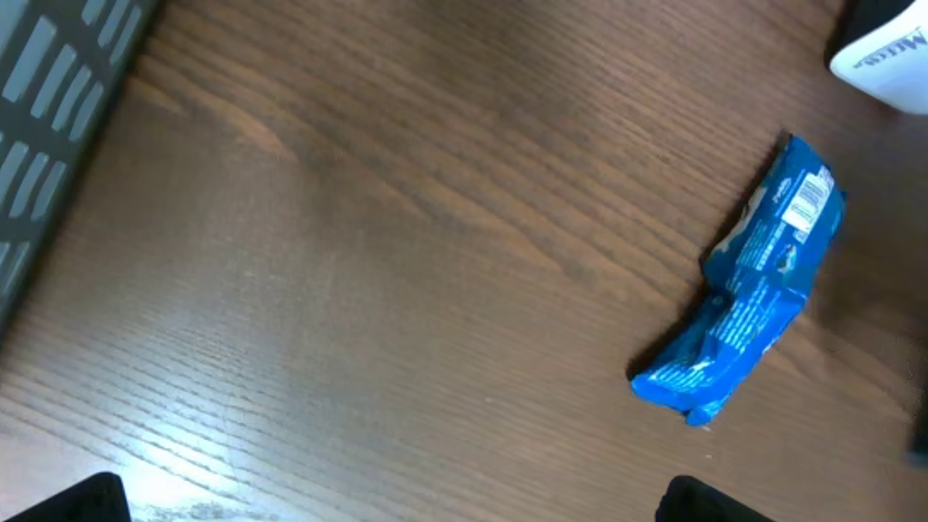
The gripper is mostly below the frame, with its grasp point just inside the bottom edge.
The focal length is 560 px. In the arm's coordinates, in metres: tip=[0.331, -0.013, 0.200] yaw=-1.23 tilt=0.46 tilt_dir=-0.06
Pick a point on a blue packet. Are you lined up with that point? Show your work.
Blue packet: pixel (764, 262)
Where the gripper would land: (311, 359)
Offset right in the picture ≈ 0.241 m
Offset up in the picture ≈ 0.054 m
Picture right, in the arm's axes = (cos(yaw), sin(yaw)) = (cos(-1.23), sin(-1.23)) = (0.334, -0.942)
Picture up, in the arm's axes = (-sin(yaw), cos(yaw)) = (0.942, 0.334)
Move = offset right · picture right + offset up · picture up = 0.241 · (0.334, -0.942) + 0.054 · (0.942, 0.334) = (0.131, -0.209) m
Goal = tip + move = (0.331, -0.013) + (0.131, -0.209) = (0.462, -0.222) m
Length of the move = √(0.131² + (-0.209)²) = 0.247 m
Lined up (within 0.02 m)? 0.247 ≥ 0.02, so no
